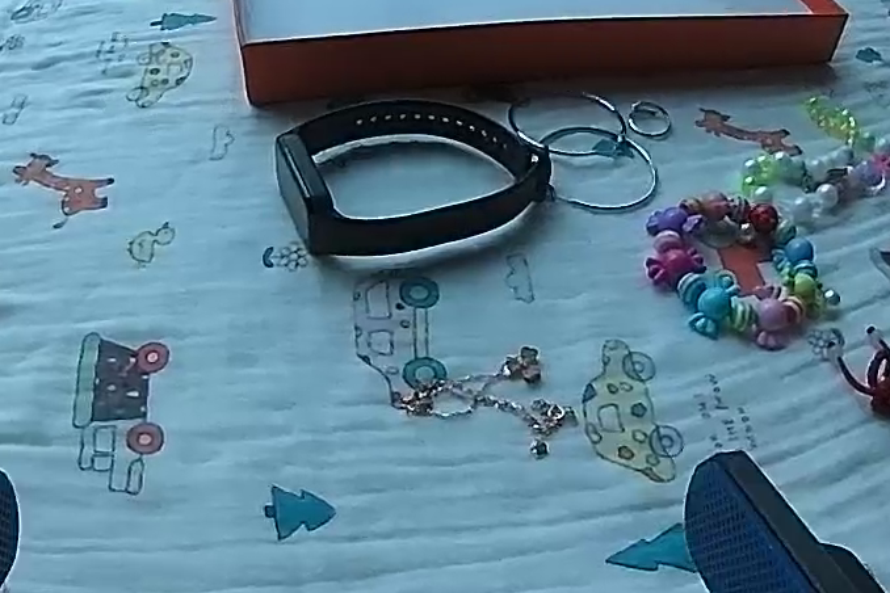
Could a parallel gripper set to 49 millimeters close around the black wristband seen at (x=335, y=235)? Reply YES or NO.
NO
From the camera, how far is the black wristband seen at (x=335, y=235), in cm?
The camera is 26.4 centimeters from the black wristband seen at (x=335, y=235).
